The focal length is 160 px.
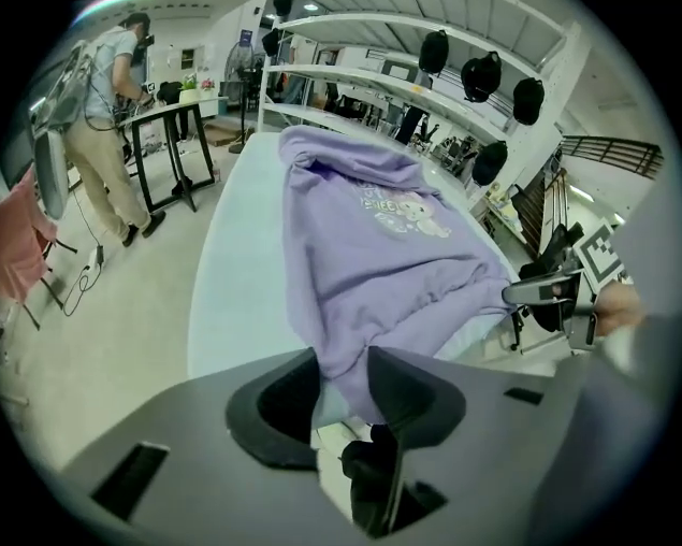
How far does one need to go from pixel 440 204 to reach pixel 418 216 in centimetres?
13.1

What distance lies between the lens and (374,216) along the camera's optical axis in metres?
0.21

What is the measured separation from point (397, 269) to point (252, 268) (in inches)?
5.53

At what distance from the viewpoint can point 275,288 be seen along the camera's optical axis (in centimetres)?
12.8

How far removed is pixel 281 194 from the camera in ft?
0.67

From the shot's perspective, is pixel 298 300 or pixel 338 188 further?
pixel 338 188

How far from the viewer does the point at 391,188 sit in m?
0.29

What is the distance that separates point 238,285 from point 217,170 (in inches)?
62.55

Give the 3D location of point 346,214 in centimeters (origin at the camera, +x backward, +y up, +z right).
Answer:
(-19.5, 7.3, 0.7)

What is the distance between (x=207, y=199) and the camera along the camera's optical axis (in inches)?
39.93

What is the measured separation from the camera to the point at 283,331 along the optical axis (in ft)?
0.37

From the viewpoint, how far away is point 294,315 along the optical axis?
0.387 feet

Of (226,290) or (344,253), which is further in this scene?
(344,253)

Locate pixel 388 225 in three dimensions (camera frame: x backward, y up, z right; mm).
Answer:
(-214, 66, 65)

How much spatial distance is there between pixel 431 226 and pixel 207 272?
1.039 feet

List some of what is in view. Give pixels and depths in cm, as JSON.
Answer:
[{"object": "hem", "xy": [344, 353], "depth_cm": 11.7}]

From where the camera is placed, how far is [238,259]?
13.2cm

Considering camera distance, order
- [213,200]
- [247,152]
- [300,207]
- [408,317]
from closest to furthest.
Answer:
[408,317], [300,207], [247,152], [213,200]
